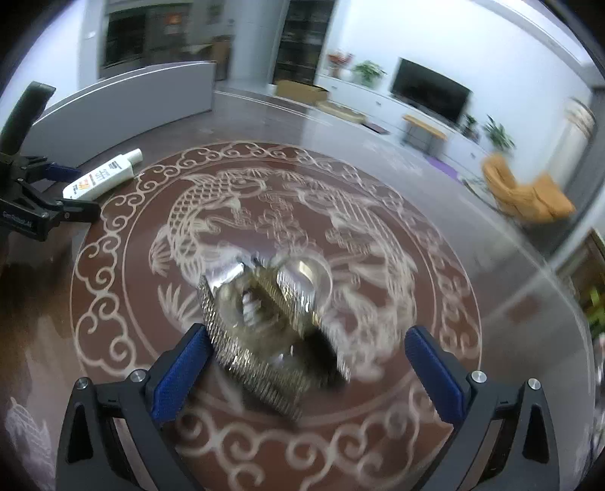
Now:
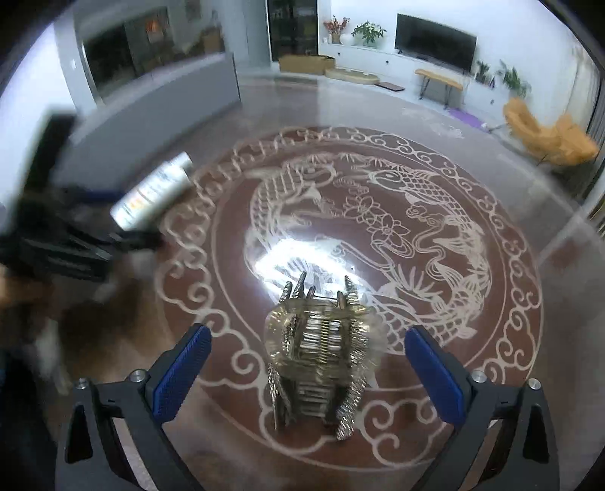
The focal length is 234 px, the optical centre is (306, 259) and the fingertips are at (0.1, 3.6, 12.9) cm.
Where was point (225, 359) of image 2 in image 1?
[106, 342]
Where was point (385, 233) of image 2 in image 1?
[293, 252]
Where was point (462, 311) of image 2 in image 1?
[368, 345]
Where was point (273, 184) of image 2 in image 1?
[202, 188]
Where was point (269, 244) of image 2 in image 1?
[175, 243]
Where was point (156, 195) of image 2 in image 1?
[102, 179]
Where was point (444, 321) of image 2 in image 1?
[342, 352]
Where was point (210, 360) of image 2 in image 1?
[93, 340]
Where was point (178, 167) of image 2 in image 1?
[126, 159]
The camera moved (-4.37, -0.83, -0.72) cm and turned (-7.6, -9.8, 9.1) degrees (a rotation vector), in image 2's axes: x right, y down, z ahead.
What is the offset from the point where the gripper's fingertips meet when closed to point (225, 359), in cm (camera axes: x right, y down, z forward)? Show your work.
Same point in image 1: (106, 342)
Lens distortion: too large to triangulate
Depth ≈ 12.5 cm
Right of the camera ≈ -4.9 cm
Down from the camera ≈ 6.0 cm
From the fingertips = (right, down, depth) - fingertips = (-4.9, 6.0, 12.5) - (0.1, 3.6, 12.9) = (-5.0, 2.4, -0.4) cm
Between the fingers? no
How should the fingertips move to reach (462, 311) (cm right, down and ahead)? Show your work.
Same point in image 1: (368, 345)
Lens distortion: too large to triangulate
Depth ≈ 13.5 cm
Right of the camera ≈ 10.9 cm
Down from the camera ≈ 3.6 cm
From the fingertips = (right, down, depth) - fingertips = (10.9, 3.6, 13.5) - (0.1, 3.6, 12.9) = (10.8, 0.0, 0.6) cm
Between the fingers? no
